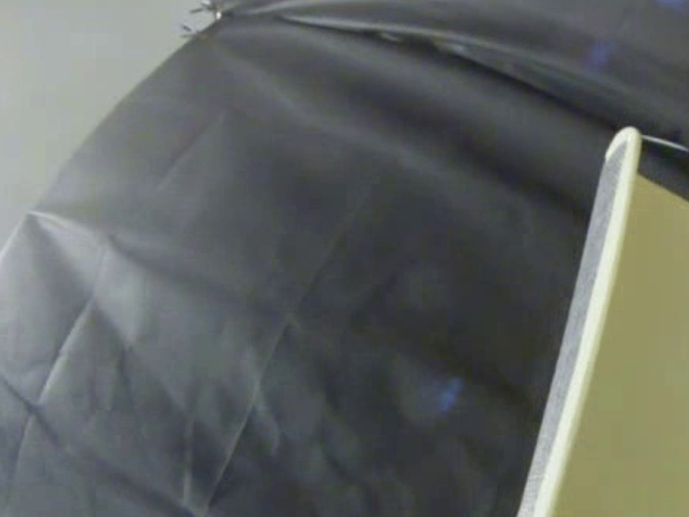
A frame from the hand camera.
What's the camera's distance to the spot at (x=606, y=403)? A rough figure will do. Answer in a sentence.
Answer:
The estimated depth of the spot at (x=606, y=403) from the camera is 149 millimetres.
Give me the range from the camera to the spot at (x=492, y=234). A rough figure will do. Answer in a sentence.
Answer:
The distance between the lens and the spot at (x=492, y=234) is 812 millimetres.
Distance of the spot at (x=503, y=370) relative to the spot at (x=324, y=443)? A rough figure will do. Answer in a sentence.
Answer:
The spot at (x=324, y=443) and the spot at (x=503, y=370) sit about 293 millimetres from each other.
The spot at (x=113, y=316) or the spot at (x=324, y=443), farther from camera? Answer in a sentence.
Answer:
For the spot at (x=113, y=316) versus the spot at (x=324, y=443), the deeper object is the spot at (x=113, y=316).
